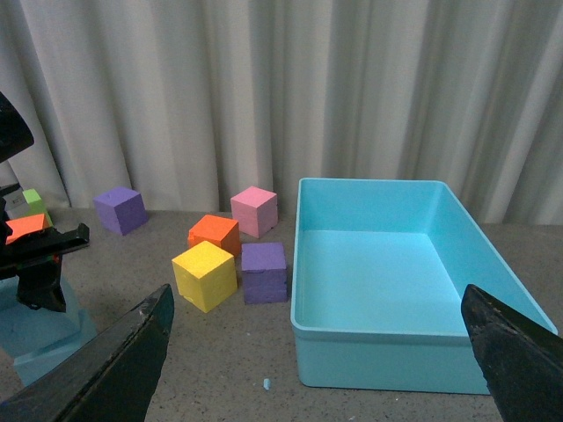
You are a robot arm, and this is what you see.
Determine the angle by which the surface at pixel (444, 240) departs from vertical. 3°
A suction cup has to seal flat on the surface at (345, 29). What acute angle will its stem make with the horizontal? 3°
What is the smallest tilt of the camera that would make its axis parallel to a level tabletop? 28°
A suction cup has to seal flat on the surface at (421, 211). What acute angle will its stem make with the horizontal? 1°
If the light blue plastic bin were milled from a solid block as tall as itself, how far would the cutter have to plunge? 9.7 centimetres
